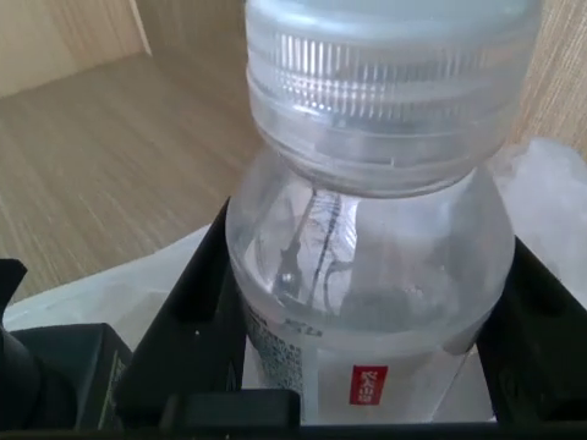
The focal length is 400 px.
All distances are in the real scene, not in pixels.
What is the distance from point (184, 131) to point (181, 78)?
102 millimetres

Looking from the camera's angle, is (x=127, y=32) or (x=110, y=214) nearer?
(x=110, y=214)

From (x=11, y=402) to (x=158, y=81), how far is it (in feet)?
1.252

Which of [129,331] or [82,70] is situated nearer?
[129,331]

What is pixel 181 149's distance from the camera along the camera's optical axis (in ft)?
1.128

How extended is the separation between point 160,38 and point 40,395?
1.477 ft

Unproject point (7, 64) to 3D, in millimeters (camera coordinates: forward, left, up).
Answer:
(411, 287, 158)

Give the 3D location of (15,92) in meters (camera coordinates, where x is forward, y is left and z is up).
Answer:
(0.426, 0.290, 0.134)

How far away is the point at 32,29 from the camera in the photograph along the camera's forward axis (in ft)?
1.346

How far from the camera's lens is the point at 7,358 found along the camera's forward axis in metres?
0.107

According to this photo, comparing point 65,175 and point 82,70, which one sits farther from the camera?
point 82,70

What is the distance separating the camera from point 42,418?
4.67 inches

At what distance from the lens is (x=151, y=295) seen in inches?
7.71

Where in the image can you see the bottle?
(378,245)

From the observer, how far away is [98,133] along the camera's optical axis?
14.34 inches

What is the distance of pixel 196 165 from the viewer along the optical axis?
32.7 cm

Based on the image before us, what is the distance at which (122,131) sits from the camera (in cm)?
36.6

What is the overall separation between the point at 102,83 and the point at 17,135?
0.103 m
